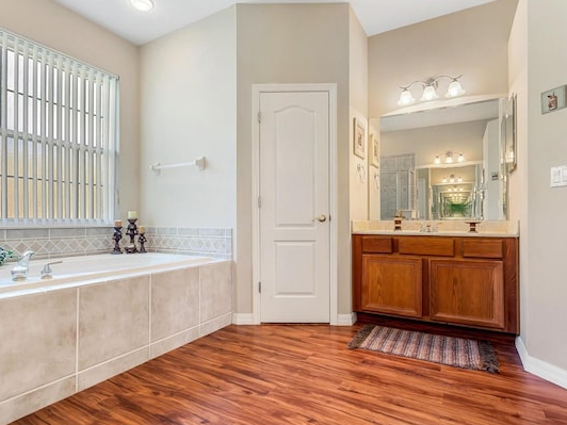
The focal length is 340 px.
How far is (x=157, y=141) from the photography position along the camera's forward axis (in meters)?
3.40

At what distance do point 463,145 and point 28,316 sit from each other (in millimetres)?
3333

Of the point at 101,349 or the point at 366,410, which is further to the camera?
the point at 101,349

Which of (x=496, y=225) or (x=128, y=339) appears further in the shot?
(x=496, y=225)

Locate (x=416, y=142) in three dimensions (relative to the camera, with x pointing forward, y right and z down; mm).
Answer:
(3214, 1251, -664)

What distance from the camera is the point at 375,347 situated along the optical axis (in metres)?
2.33

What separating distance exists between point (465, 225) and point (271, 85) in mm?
2104

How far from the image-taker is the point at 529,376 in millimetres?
1918

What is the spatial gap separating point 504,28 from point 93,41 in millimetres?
3649

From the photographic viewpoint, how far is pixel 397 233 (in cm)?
279

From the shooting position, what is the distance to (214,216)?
9.86 feet

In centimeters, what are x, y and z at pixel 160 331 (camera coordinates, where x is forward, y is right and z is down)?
(220, -82, 79)

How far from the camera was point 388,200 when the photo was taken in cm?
332

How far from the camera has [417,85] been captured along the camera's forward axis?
10.7ft

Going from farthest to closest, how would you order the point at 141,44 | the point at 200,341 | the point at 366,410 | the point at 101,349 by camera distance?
the point at 141,44 → the point at 200,341 → the point at 101,349 → the point at 366,410

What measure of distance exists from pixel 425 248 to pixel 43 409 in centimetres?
260

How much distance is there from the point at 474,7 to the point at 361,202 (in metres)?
1.96

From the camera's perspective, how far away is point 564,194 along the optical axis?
183 cm

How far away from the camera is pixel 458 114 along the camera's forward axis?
3053 mm

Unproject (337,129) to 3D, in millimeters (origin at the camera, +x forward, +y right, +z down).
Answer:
(2872, 455, -705)

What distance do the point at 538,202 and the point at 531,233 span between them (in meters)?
0.19

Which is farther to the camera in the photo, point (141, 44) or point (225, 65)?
point (141, 44)

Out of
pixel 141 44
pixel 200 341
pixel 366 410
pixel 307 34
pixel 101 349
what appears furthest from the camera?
pixel 141 44
